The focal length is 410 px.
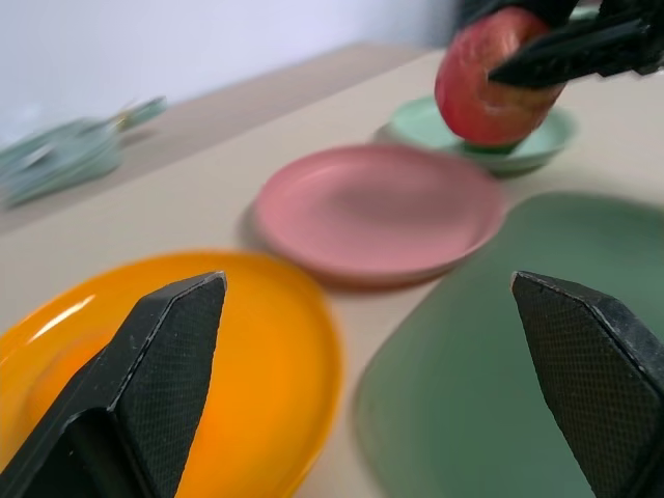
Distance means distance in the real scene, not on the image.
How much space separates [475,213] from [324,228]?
0.391ft

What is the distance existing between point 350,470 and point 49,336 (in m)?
0.20

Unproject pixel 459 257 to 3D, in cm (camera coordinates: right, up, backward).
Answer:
(8.4, -0.5, -27.1)

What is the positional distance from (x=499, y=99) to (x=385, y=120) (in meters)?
0.26

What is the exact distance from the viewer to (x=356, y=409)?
0.687ft

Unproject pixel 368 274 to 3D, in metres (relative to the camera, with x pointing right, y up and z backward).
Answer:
(0.024, -0.016, -0.266)

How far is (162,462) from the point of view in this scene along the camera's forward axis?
6.6 cm

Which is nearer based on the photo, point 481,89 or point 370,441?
point 370,441

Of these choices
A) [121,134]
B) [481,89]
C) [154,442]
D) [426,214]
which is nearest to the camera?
[154,442]

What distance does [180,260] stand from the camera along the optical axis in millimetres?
288

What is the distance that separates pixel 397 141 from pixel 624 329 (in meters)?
0.42

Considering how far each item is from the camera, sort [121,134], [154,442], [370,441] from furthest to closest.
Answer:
[121,134]
[370,441]
[154,442]

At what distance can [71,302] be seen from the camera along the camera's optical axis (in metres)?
0.27

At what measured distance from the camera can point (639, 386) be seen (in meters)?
0.06

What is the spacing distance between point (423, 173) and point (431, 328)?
171 millimetres

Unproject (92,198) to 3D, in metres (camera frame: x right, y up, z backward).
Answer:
(-0.242, 0.052, -0.411)

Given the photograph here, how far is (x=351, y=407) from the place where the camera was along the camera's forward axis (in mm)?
211

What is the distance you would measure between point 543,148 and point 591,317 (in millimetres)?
387

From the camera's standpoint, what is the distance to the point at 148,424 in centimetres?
6.3

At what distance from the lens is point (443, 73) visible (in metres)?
0.30

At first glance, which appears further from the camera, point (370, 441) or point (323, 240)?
point (323, 240)

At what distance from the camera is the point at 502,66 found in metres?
0.25

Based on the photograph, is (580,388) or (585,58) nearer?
(580,388)
